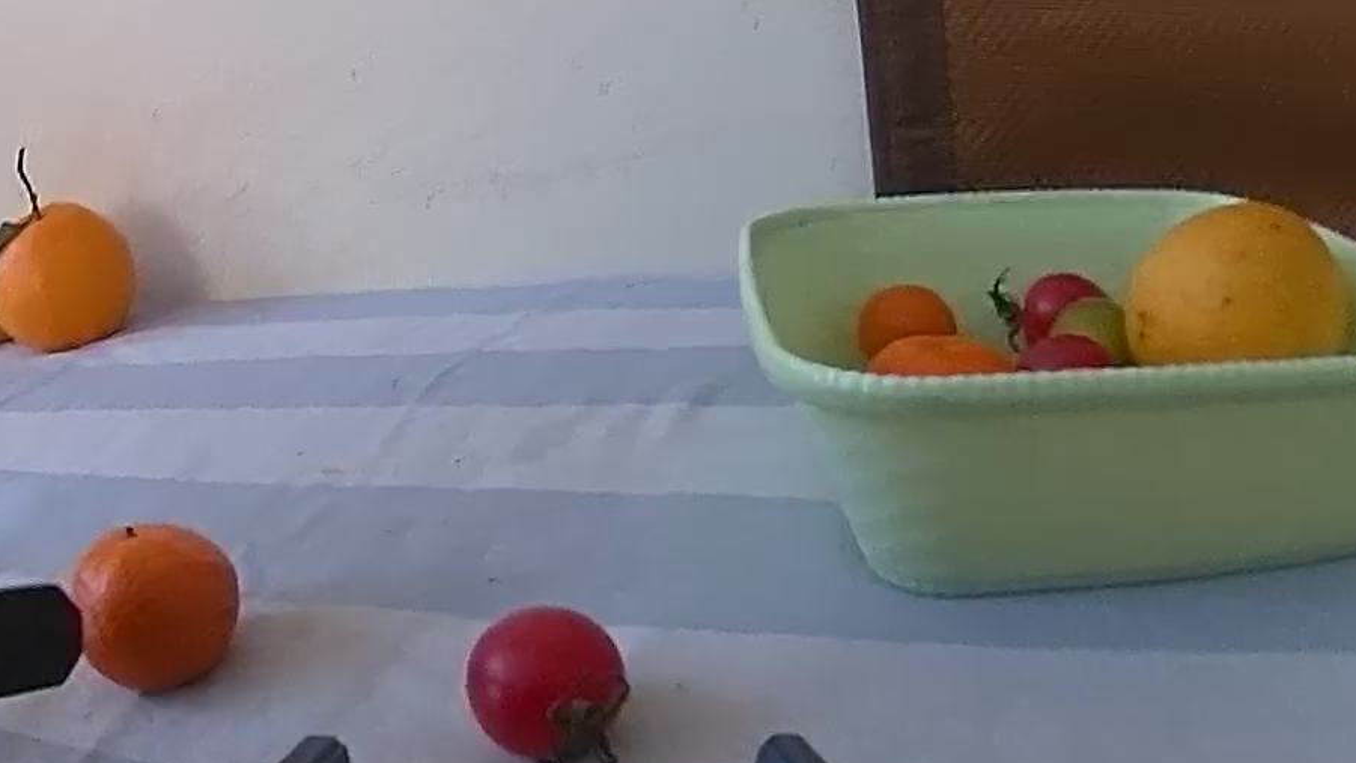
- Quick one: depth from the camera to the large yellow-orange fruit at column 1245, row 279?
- 22.7 centimetres
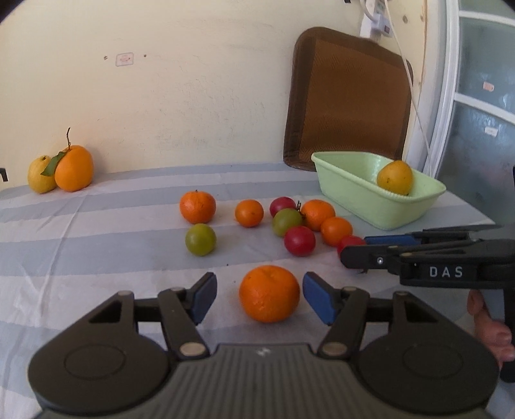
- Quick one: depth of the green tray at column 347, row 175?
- 27.0 centimetres
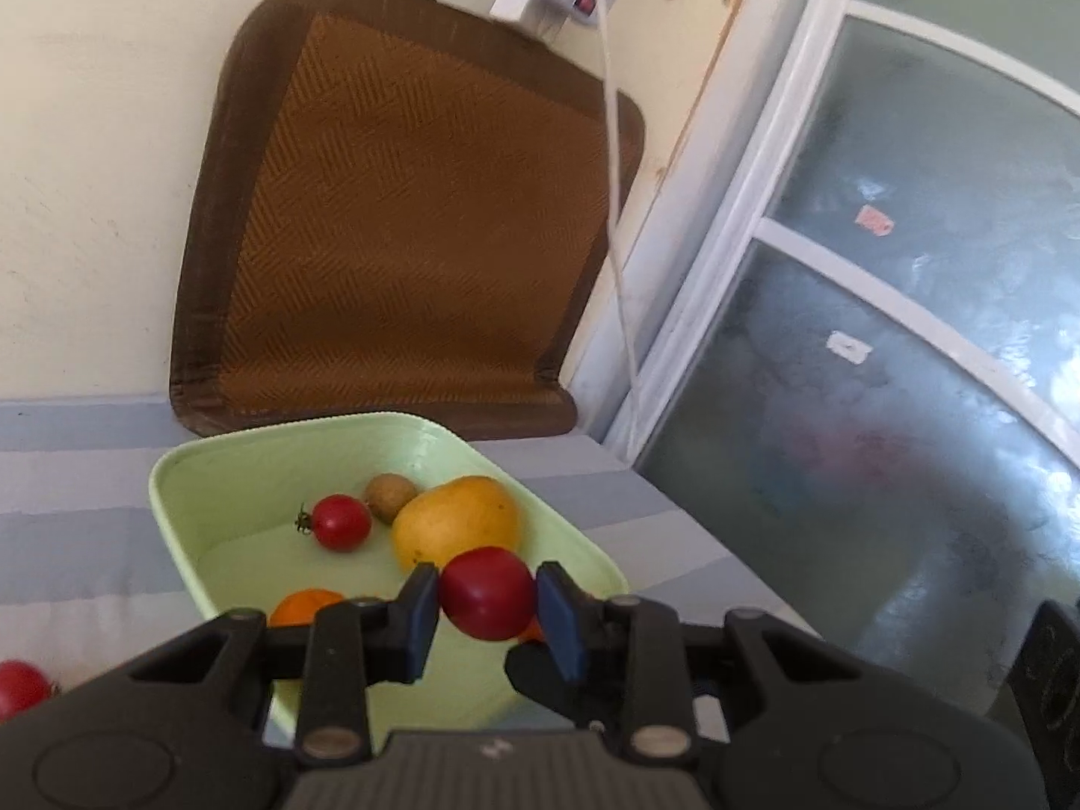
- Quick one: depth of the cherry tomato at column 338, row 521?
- 26.2 centimetres
